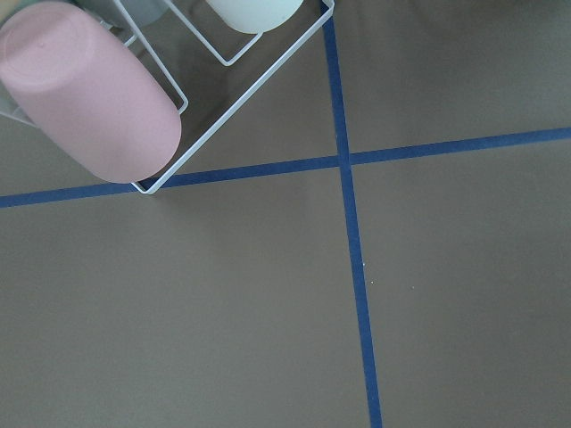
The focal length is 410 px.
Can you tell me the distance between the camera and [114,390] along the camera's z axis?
1.178 feet

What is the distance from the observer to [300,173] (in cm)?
35.6

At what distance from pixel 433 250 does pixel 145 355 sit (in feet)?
0.862

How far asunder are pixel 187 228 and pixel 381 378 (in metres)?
0.210

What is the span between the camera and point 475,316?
0.352 m

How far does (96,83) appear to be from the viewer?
217 millimetres

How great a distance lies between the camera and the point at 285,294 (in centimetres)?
35.6

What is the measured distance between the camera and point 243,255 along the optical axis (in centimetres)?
35.7

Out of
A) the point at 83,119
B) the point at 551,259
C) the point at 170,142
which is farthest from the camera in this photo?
the point at 551,259

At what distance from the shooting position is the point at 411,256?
35.4cm

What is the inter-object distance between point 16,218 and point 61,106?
0.197 metres

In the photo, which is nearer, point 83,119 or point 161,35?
point 83,119

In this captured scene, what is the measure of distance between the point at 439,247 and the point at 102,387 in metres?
0.315

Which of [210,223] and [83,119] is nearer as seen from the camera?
[83,119]

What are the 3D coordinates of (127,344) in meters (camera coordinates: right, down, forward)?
(-0.137, 0.111, 0.359)

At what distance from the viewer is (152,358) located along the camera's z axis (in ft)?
1.176

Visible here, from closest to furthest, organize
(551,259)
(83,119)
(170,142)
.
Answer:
(83,119), (170,142), (551,259)

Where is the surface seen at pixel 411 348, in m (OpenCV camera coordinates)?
(0.107, 0.112, 0.354)

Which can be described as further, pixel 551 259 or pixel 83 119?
pixel 551 259

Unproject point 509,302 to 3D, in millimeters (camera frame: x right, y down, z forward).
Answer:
(190, 73, 352)

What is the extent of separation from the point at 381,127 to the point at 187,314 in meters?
0.231

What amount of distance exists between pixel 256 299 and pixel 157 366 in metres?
0.104

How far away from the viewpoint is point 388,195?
354 millimetres
